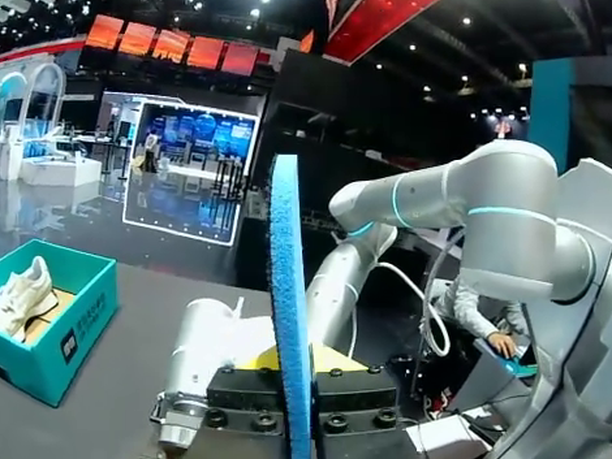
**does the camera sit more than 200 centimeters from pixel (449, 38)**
Yes

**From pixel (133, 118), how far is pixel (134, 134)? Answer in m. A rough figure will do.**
Estimated: 0.35 meters.

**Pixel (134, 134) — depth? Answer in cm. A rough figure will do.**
Close to 467 centimeters.

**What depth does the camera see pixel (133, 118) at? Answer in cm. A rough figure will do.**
Depth: 459 centimeters.

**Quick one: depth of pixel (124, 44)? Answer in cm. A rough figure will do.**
407 centimeters.

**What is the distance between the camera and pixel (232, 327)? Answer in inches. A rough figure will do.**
Around 16 inches.

